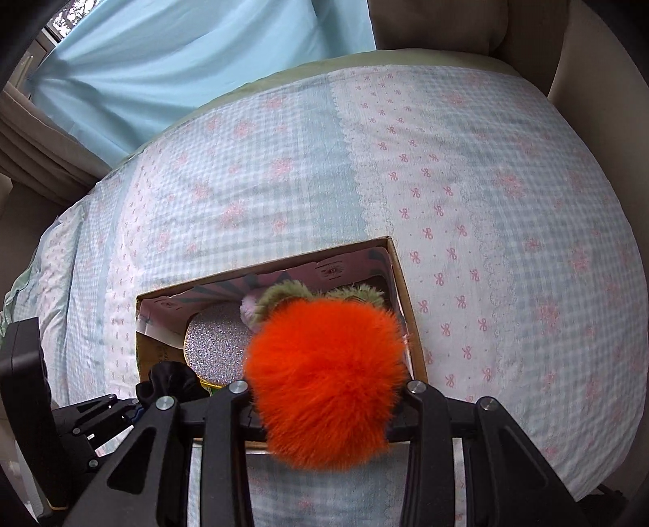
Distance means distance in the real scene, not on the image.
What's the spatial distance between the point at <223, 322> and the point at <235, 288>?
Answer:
The segment joining the point at <223, 322> and the point at <235, 288> has a length of 4.9 cm.
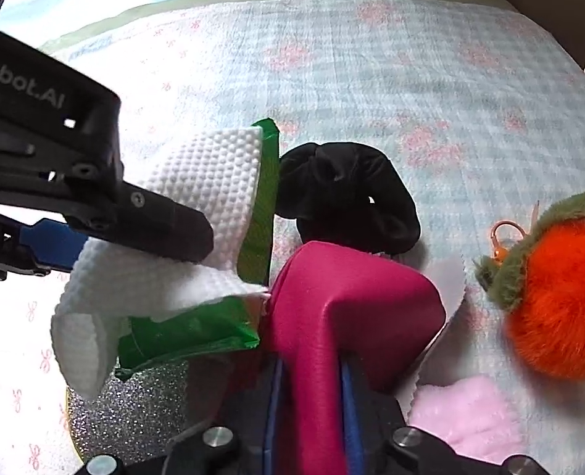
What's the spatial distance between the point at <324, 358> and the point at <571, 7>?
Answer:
The segment joining the point at <324, 358> and the point at <571, 7> has a length of 64.1 cm.
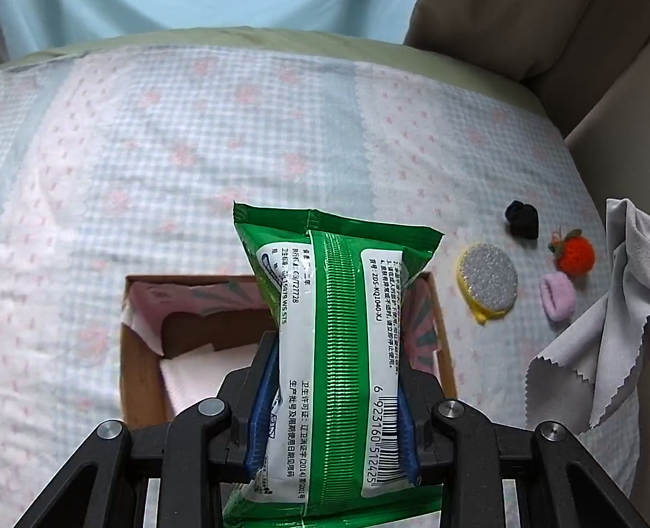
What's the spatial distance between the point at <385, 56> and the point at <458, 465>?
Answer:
The segment joining the point at <385, 56> and the point at <458, 465> has a length of 80.3 cm.
